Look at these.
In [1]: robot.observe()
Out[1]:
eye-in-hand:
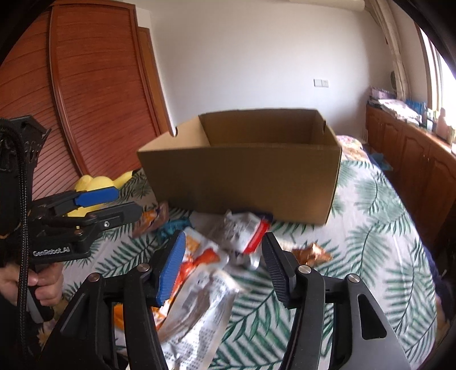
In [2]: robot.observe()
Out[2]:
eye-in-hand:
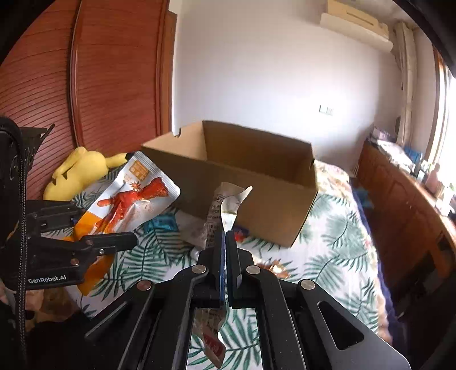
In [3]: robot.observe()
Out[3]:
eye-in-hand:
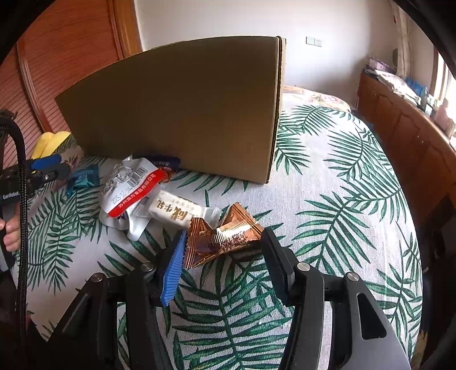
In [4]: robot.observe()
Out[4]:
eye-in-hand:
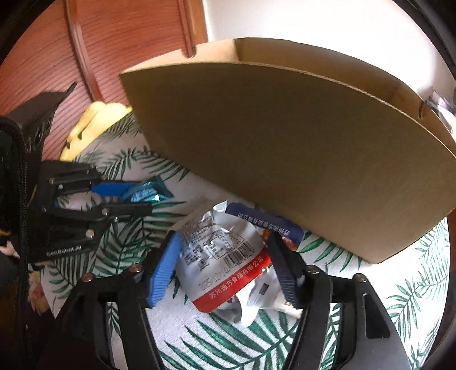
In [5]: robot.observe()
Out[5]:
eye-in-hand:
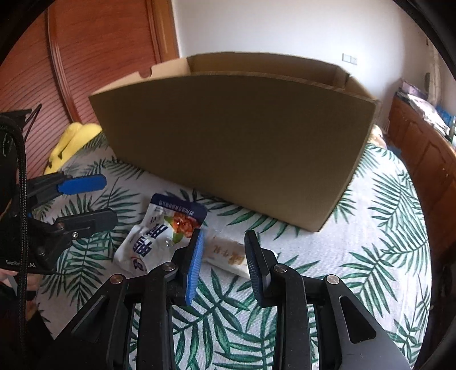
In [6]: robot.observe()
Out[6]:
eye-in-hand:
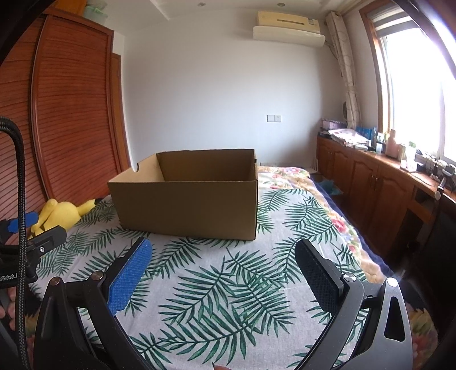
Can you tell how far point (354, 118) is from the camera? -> 1.389 m.
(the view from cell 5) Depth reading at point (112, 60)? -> 0.608 m.
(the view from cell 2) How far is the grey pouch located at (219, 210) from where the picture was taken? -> 0.127 m.
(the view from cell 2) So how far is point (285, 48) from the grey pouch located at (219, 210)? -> 2.063 m.
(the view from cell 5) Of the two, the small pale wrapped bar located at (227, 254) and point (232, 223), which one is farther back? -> Point (232, 223).
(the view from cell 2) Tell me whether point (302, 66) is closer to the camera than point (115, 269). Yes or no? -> No.
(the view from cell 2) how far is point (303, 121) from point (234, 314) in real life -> 2.014 m.
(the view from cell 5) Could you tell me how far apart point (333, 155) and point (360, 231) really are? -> 0.109 m.
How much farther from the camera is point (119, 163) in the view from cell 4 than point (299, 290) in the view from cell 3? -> 0.161 m.
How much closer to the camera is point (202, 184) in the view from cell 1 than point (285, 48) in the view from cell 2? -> 1.103 m.
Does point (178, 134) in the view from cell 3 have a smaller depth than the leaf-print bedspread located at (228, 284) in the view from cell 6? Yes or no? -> Yes.
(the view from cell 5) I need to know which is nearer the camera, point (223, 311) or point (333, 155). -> Point (333, 155).
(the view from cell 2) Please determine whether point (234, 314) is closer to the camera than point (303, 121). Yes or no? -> Yes.
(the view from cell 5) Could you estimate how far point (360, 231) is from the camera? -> 0.131 m.
